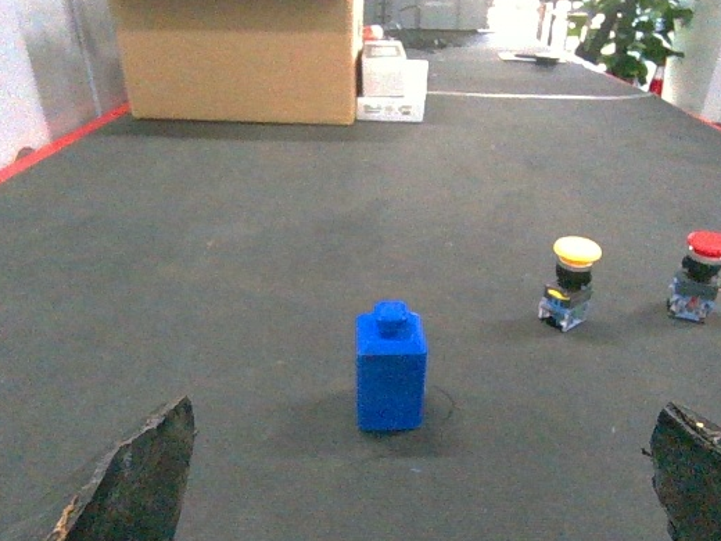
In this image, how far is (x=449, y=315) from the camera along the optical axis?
525 mm

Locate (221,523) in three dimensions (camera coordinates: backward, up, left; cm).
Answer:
(-33.0, -15.3, 8.4)

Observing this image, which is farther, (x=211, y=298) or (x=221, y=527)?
(x=211, y=298)

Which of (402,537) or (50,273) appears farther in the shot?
(50,273)

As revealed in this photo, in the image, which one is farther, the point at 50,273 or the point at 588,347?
the point at 50,273

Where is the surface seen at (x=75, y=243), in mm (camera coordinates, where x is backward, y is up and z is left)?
(-677, 32, 340)

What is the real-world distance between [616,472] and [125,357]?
15.44 inches

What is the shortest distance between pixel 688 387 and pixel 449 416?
19.8cm

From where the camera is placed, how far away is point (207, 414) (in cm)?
41.3

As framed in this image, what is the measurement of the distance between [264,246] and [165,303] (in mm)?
150

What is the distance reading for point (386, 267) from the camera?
616 mm

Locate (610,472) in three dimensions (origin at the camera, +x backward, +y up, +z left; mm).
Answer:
(-361, -135, -167)

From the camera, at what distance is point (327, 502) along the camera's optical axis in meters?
0.342

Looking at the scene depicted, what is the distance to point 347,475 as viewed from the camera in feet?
1.187

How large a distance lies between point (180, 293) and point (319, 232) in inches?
7.74

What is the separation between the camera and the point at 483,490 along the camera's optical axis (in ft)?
1.145

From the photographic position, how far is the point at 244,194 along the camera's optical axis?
0.814m

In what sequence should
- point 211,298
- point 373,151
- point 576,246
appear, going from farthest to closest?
1. point 373,151
2. point 211,298
3. point 576,246

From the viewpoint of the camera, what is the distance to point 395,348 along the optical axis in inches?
14.30

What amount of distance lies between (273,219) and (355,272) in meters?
0.181

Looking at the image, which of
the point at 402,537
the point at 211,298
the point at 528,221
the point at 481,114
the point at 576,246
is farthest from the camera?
the point at 481,114

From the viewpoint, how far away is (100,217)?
29.39 inches

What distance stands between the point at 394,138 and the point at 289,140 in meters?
0.198
